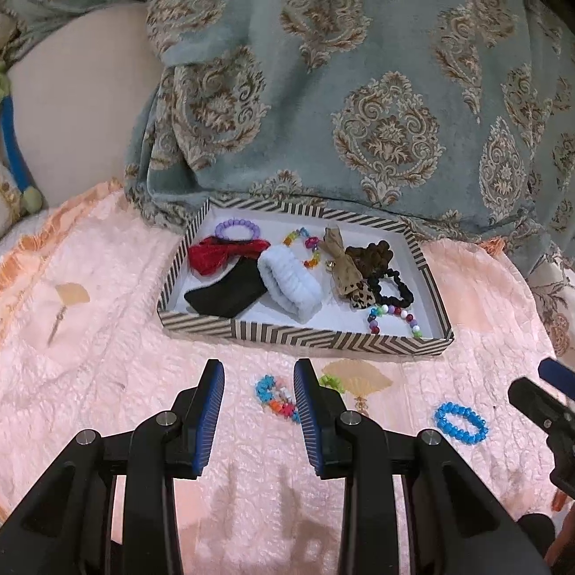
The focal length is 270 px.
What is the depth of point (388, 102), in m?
0.347
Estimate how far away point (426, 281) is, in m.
0.325
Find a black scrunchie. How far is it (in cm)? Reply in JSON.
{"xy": [390, 285], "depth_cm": 34.4}
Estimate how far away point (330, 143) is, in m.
0.391
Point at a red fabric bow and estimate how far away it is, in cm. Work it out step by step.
Location: (222, 257)
Opposite edges: (189, 264), (253, 238)
Size in the image = sqrt((253 - 189)**2 + (264 - 238)**2) = 69 px
Physical size ~ 8.9 cm
Depth = focal length * physical size / size in the image = 270 * 8.9 / 69 = 34.8 cm
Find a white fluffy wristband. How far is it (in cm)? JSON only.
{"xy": [289, 279], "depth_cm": 28.7}
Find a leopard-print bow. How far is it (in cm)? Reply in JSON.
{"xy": [348, 274], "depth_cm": 32.2}
